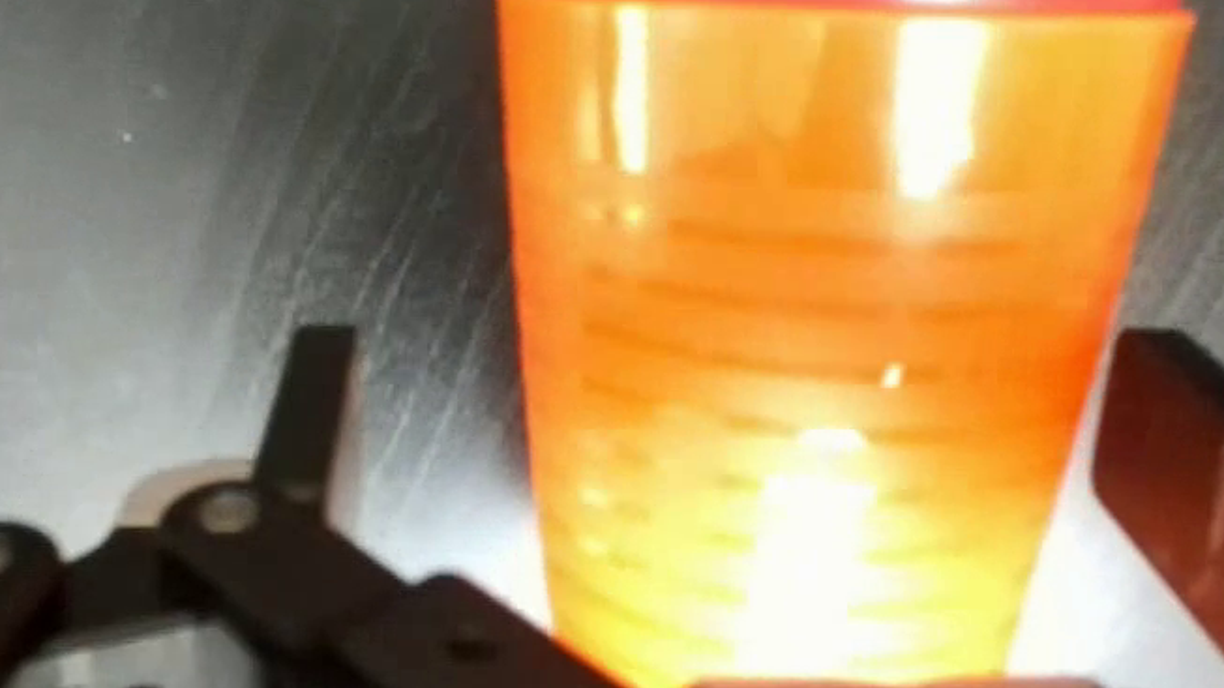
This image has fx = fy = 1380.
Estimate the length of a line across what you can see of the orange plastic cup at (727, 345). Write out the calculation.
True size ≈ 6.2 cm
Edge pixels: (521, 337), (1096, 360)
Size in the image = √((1096 - 521)² + (360 - 337)²) = 575 px
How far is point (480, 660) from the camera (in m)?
0.090
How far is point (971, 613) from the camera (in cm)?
14.8
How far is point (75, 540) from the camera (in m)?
0.201
